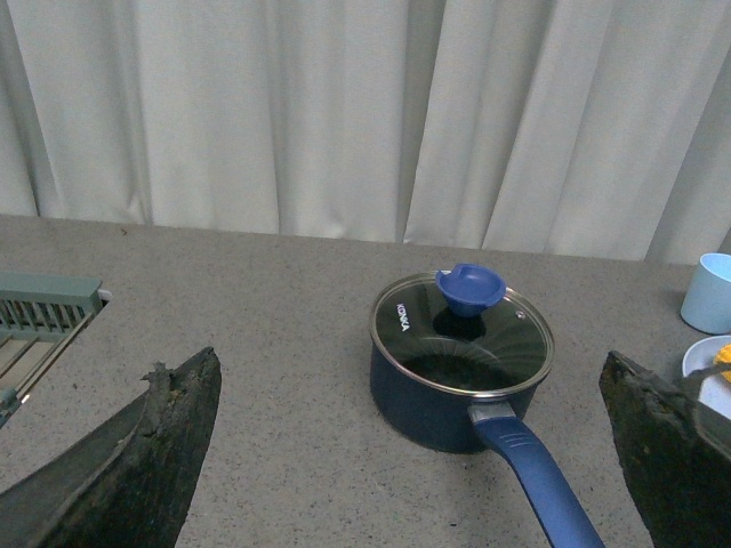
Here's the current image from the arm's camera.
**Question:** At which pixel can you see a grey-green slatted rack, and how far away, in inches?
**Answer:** column 46, row 301, 23 inches

